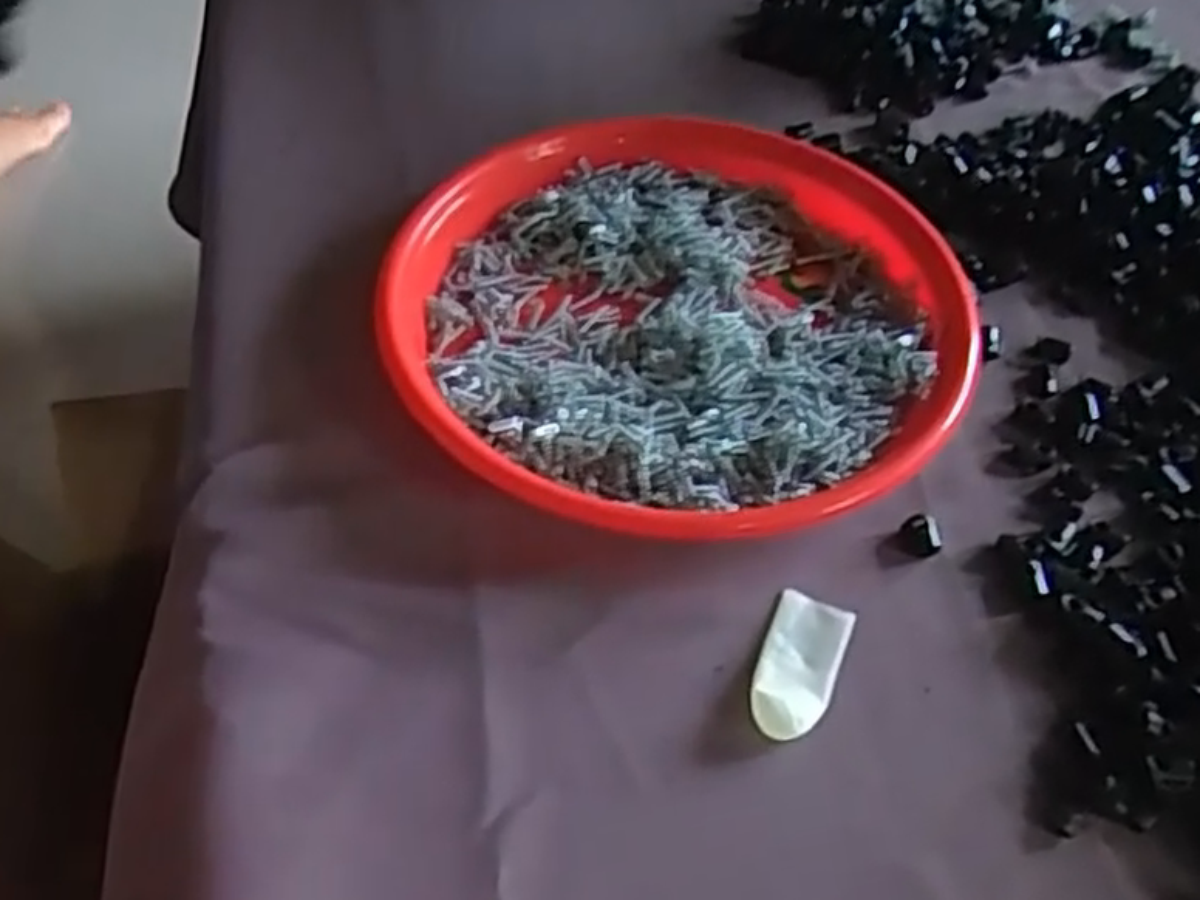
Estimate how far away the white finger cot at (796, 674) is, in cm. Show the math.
Endpoints: (819, 601), (773, 740)
Real size ≈ 5.0 cm
Size in the image = sqrt((819 - 773)^2 + (740 - 601)^2) = 146 px
Focal length ≈ 1110 px
Depth = focal length * real size / size in the image = 1110 * 5.0 / 146 = 38.0 cm
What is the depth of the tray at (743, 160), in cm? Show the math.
Endpoints: (374, 332), (983, 332)
Real size ≈ 25.6 cm
Size in the image = 983 - 374 = 609 px
Depth = focal length * real size / size in the image = 1110 * 25.6 / 609 = 46.7 cm
